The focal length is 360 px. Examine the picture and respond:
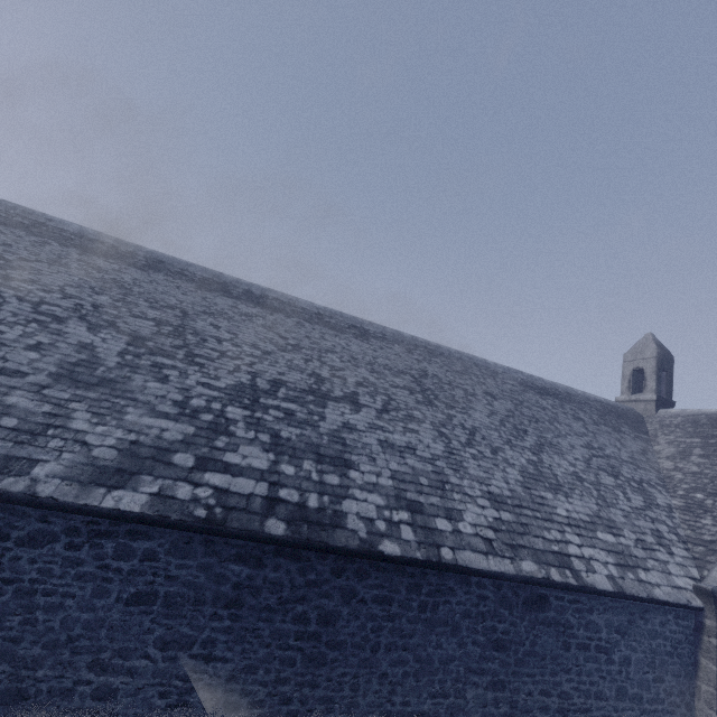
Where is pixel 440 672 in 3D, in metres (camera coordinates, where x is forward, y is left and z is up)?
(6.30, -1.45, -5.52)

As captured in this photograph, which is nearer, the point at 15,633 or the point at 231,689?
the point at 15,633

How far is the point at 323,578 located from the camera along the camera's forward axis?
235 inches

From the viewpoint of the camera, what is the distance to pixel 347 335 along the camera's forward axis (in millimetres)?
12695

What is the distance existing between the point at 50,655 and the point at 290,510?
11.6ft

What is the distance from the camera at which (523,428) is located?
11523 mm

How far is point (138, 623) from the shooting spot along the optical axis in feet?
16.9

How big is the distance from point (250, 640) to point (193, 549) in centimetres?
166

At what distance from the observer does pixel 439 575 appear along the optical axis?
6570 millimetres

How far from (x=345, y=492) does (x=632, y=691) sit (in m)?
7.31

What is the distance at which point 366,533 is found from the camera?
6305 mm

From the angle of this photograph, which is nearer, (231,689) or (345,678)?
(231,689)

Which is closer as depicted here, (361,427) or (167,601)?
(167,601)

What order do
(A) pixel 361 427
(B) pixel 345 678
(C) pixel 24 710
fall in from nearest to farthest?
(C) pixel 24 710 < (B) pixel 345 678 < (A) pixel 361 427

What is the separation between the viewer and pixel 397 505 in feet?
23.2

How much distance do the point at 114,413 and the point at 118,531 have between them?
2.11 m

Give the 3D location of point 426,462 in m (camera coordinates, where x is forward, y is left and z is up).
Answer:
(8.44, -1.60, -2.44)

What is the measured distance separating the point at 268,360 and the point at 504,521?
6.85 m

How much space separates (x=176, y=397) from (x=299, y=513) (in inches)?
136

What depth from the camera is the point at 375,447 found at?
8.19m

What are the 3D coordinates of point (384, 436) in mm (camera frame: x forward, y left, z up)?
(8625, -633, -1873)

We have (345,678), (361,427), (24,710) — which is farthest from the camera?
(361,427)

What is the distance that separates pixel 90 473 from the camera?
212 inches
